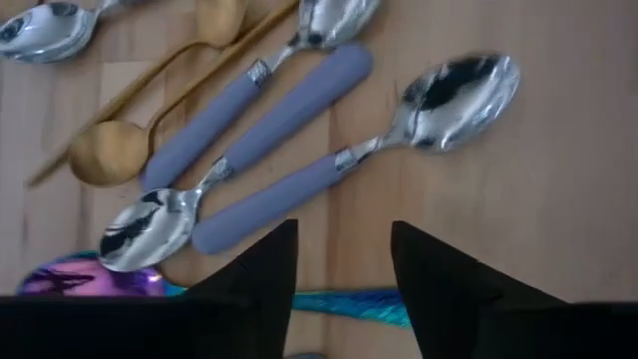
Find the depth of the surface at (174, 124). Use meters. It's about 0.176 metres away.
Taking depth into account, what's the distance between the surface at (174, 124) and the surface at (203, 45) (meters)? approx 0.046 metres
Is the surface at (308, 248) less than 0.1 metres from the camera? Nope
If I'm looking through this camera, how far away is the surface at (203, 45) (meters)? The depth is 0.175 metres.
Could you estimate how far the surface at (406, 212) is from the camera (meters)? It's 0.155 metres away.
From the camera, how far is the surface at (378, 78) (meters)? Roughly 0.158 metres.
what is distance of the surface at (268, 191) to the camera
Use meters. I'd say 0.162 metres.
How far away from the viewer does the surface at (551, 159) sit (meters)? Maybe 0.144 metres.
